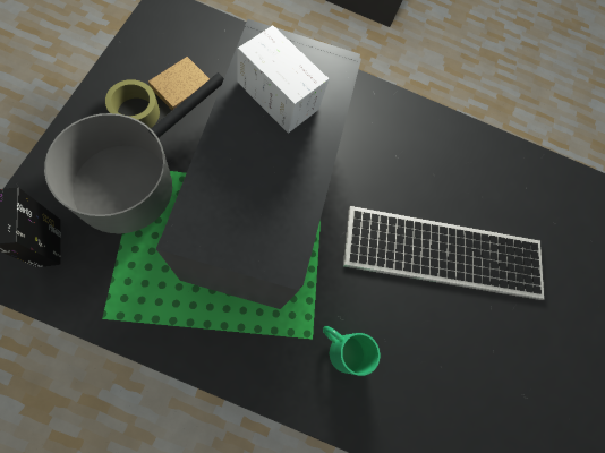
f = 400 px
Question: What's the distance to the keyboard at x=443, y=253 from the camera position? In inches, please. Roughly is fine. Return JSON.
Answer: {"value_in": 34}

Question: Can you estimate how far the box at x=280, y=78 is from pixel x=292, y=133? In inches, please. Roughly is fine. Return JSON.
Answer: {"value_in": 4}

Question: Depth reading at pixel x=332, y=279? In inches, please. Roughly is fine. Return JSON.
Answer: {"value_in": 32}

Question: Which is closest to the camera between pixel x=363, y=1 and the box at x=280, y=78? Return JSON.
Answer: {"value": "box at x=280, y=78"}

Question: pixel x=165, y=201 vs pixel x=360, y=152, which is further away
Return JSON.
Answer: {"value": "pixel x=360, y=152"}

